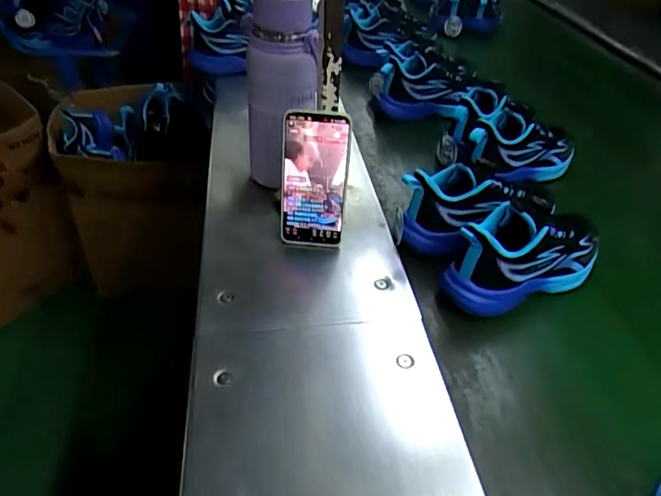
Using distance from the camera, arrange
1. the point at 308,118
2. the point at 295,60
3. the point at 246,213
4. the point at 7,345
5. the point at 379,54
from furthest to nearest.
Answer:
the point at 7,345 → the point at 379,54 → the point at 246,213 → the point at 295,60 → the point at 308,118

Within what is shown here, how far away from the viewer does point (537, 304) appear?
0.597m

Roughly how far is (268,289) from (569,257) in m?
0.357

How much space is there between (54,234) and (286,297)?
1028 mm

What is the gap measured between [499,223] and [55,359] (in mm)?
1497

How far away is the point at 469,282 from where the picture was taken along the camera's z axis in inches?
21.52

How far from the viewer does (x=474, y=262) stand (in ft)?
1.755

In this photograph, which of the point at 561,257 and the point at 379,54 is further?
the point at 379,54

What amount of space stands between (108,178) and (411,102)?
71.4 cm

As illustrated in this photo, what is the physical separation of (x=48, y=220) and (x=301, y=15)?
97.6cm

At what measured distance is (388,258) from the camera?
622 millimetres

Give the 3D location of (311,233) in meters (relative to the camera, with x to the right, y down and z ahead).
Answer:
(-0.024, -0.018, 0.621)

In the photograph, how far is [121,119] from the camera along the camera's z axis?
1.292 metres

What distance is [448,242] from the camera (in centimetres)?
62.3

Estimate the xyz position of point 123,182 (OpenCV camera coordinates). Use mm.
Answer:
(-483, -153, 1163)

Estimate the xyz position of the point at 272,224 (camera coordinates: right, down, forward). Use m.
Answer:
(-0.076, -0.031, 0.650)

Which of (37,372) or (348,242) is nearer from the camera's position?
(348,242)

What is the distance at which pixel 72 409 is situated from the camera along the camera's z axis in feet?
5.240

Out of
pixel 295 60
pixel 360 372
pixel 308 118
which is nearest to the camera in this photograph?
pixel 360 372

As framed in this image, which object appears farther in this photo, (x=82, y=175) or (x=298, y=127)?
(x=82, y=175)

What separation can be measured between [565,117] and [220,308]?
43.95 inches

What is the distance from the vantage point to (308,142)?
1.888 feet

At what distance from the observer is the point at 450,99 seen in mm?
969
